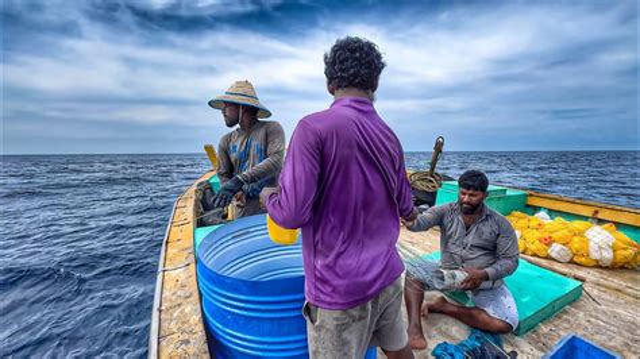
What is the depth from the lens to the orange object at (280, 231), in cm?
167.1
